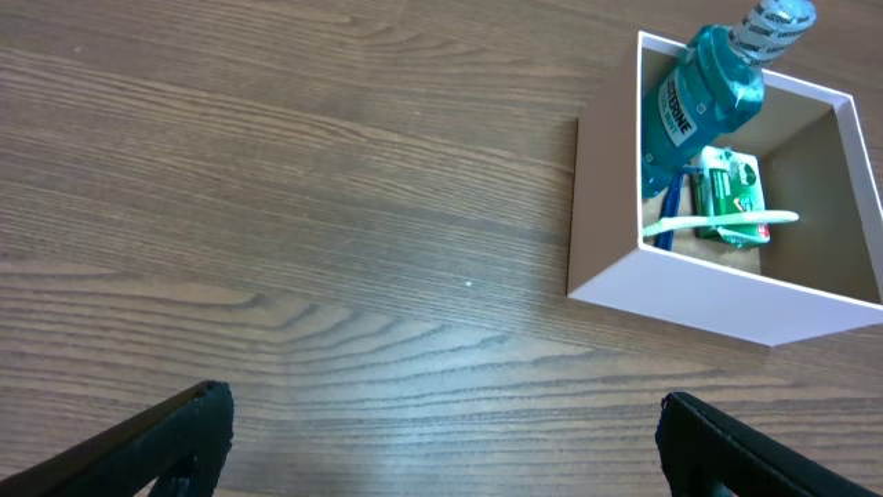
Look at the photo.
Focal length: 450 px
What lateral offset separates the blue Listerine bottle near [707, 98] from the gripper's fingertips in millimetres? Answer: 178 mm to the right
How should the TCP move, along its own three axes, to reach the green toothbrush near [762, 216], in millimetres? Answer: 266 mm to the right, then 65 mm down, then 274 mm forward
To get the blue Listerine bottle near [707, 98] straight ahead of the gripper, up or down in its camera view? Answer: Up
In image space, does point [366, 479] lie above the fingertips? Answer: No
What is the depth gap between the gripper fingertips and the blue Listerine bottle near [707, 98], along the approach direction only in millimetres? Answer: ~243 mm
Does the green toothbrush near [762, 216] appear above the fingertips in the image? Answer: Yes
